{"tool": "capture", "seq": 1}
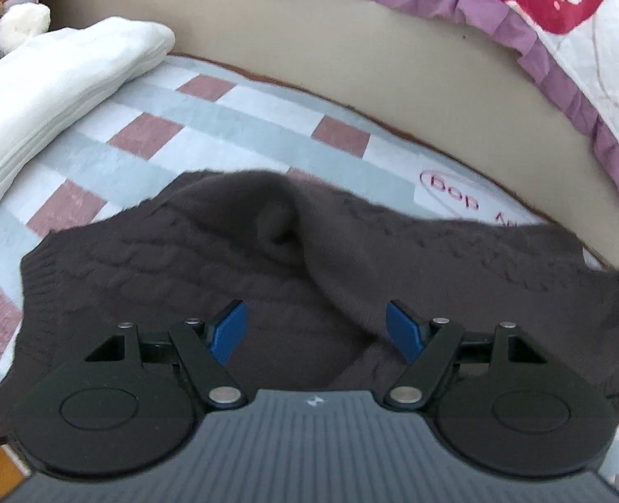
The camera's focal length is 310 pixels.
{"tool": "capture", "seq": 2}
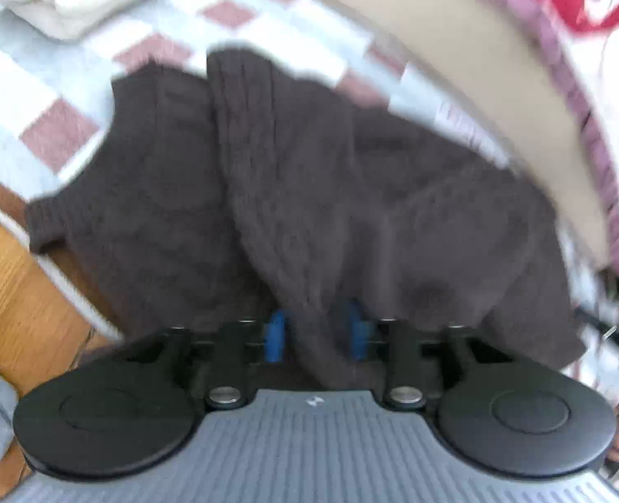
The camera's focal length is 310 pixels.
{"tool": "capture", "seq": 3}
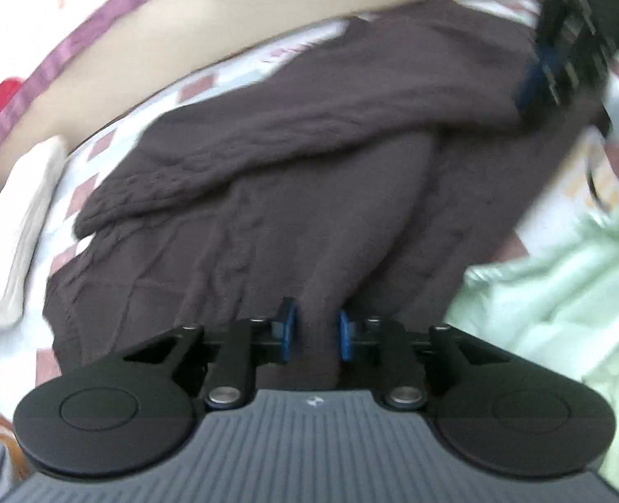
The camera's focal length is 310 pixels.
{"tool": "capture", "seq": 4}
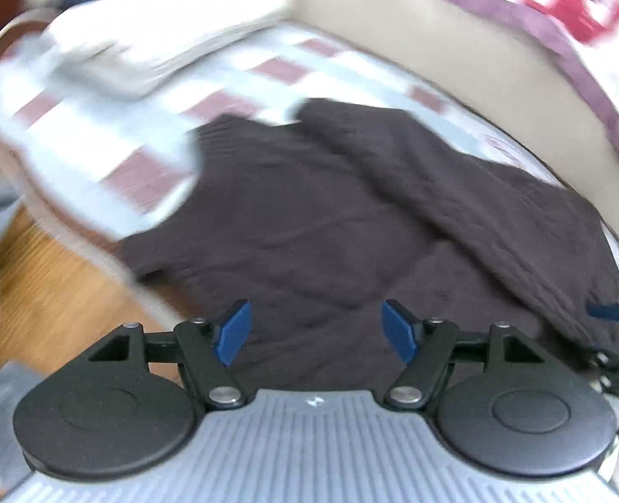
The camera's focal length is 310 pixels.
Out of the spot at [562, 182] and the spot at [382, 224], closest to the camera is the spot at [382, 224].
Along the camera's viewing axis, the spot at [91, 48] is 238 mm out.
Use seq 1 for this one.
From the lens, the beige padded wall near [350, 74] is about 378 mm away.
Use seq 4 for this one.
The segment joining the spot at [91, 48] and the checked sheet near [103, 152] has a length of 147 mm.
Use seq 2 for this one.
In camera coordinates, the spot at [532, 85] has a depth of 367 mm.
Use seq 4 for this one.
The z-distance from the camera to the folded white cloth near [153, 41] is 263 mm.
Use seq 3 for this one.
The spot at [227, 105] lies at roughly 266 mm from the camera.
